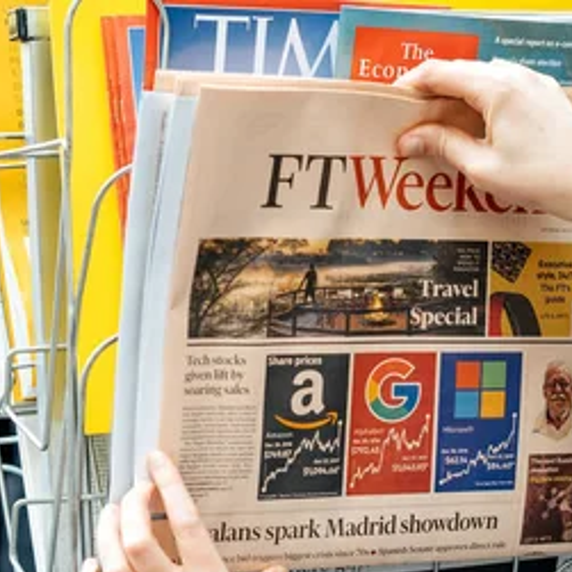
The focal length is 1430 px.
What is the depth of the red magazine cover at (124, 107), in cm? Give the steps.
Opposite edges: (123, 15), (123, 230)
Actual span ≈ 14.2 cm
Span in the image = 230 − 15 = 215 px
Depth = focal length × actual span / span in the image = 1430 × 14.2 / 215 = 94.4 cm
